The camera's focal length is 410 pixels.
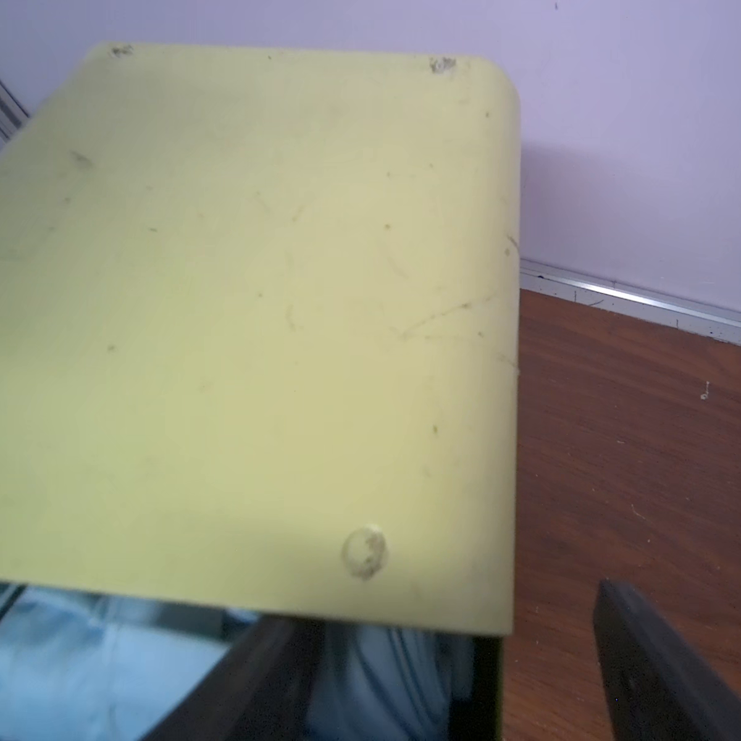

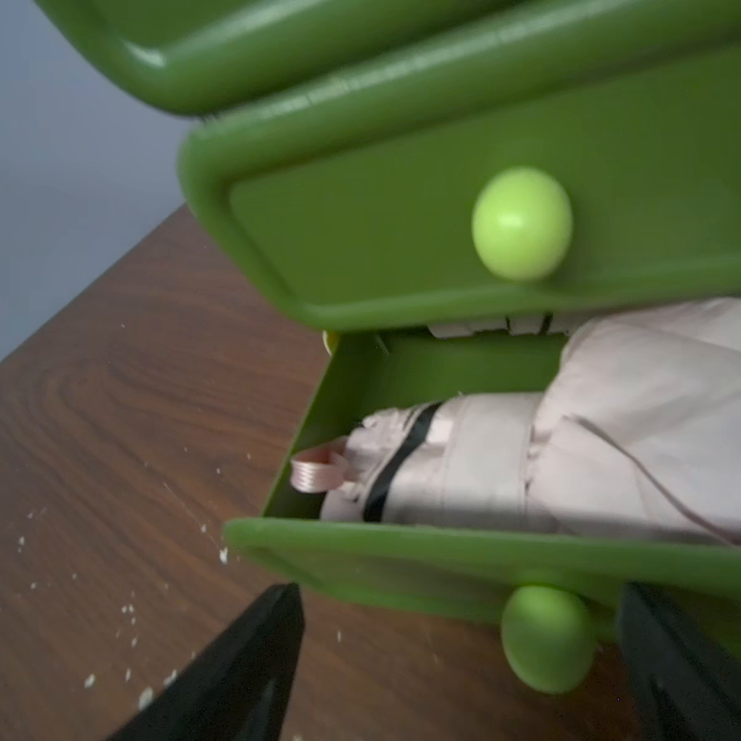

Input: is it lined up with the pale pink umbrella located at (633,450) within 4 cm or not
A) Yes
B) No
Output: B)
